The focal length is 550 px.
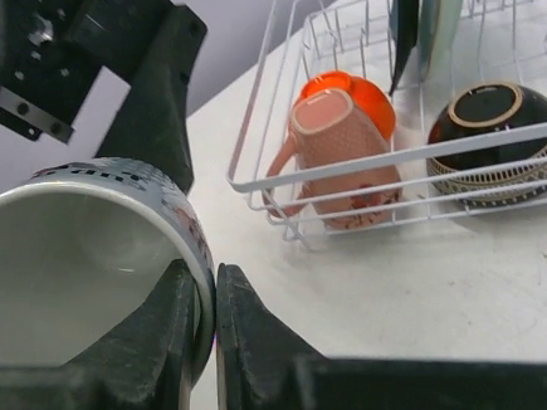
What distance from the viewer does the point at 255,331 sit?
95 mm

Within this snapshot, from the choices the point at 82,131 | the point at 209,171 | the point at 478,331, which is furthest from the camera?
the point at 82,131

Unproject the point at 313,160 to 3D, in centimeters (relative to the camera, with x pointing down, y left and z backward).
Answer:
(-3.6, -3.1, -44.8)

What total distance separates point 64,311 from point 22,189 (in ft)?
0.179

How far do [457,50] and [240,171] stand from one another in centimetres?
28.5

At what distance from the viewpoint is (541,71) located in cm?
57.7

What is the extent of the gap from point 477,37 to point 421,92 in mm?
116

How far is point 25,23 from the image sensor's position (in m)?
0.240

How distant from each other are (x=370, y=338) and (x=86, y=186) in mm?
357

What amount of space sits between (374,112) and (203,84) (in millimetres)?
380

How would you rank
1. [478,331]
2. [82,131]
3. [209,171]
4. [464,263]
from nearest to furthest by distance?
[478,331] < [464,263] < [209,171] < [82,131]

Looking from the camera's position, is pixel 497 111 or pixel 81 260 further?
pixel 497 111

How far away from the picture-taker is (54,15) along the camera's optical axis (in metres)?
0.252

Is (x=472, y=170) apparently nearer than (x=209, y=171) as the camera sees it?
Yes

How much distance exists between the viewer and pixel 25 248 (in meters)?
0.144

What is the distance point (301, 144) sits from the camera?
0.448 meters

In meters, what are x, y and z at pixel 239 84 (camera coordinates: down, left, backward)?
(-0.177, 0.052, -0.804)

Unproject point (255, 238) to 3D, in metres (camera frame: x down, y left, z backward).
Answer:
(0.034, 0.020, -0.566)

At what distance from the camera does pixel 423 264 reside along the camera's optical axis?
0.470 meters

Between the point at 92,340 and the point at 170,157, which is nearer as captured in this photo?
the point at 92,340

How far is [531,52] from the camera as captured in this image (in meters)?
0.601

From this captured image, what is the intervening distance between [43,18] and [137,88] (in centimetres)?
5.4

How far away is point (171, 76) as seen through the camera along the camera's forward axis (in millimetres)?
263
